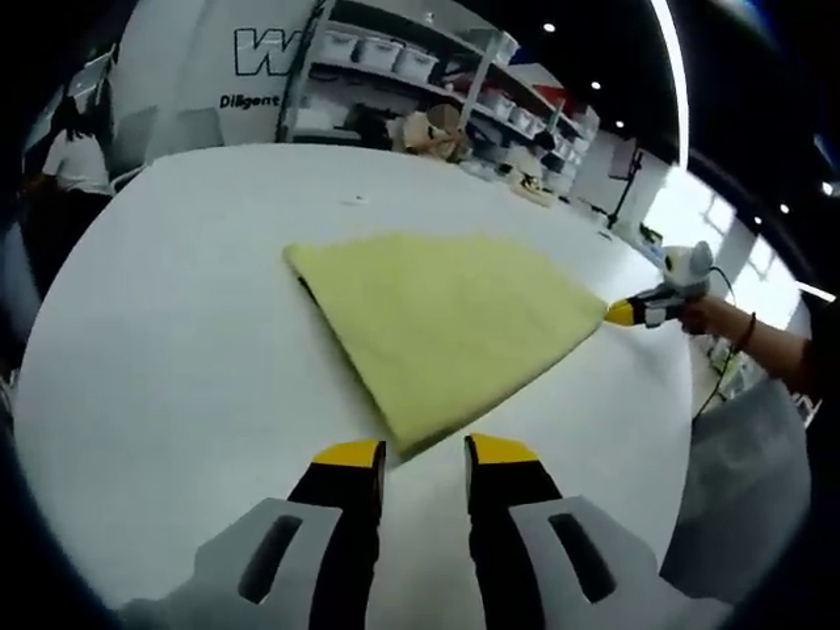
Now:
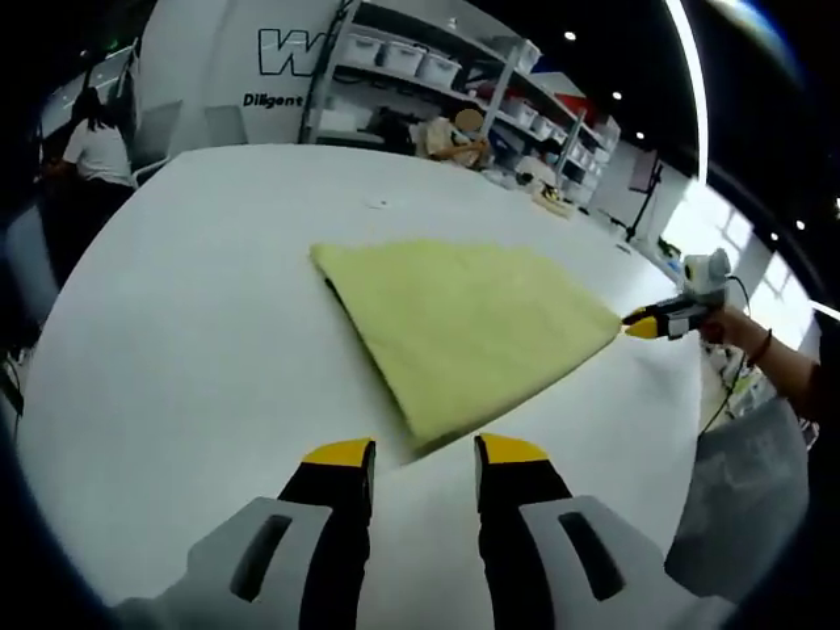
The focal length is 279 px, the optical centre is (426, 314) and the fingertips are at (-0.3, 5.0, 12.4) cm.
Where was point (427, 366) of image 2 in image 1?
[406, 364]
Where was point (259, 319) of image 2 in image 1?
[234, 324]
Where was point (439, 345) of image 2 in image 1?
[418, 342]
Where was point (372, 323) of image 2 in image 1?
[348, 323]
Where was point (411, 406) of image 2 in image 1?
[390, 406]
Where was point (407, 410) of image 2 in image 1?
[386, 411]
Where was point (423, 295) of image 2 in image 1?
[400, 291]
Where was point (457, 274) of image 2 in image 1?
[437, 269]
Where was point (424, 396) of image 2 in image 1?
[405, 395]
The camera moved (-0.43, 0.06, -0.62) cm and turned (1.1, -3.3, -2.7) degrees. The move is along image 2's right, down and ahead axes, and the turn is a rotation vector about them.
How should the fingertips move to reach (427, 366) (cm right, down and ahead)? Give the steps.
In image 1: (406, 364)
Lens distortion: small
With the camera's turn undone = (406, 364) rotated by (-1.1, 3.3, 2.7) degrees = (420, 369)
Disparity in x = 420 − 427 = -7 px, too small to triangulate
Depth by eye ≈ 19.0 cm
Right of the camera = (x − centre x) × depth / focal length = (427 − 426) × 19.0 / 279 = 0.1 cm
Down from the camera = (y − centre y) × depth / focal length = (366 − 314) × 19.0 / 279 = 3.5 cm
From the fingertips = (right, down, depth) − fingertips = (0.1, 3.5, 19.0) − (-0.3, 5.0, 12.4) = (0.4, -1.5, 6.6) cm
Between the fingers? no
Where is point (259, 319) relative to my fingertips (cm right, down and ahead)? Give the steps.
In image 1: (234, 324)
Lens distortion: too large to triangulate
Depth by eye ≈ 17.9 cm
Right of the camera ≈ -12.3 cm
Down from the camera ≈ 0.4 cm
From the fingertips = (right, down, depth) − fingertips = (-12.3, 0.4, 17.9) − (-0.3, 5.0, 12.4) = (-12.0, -4.6, 5.5) cm
Between the fingers? no
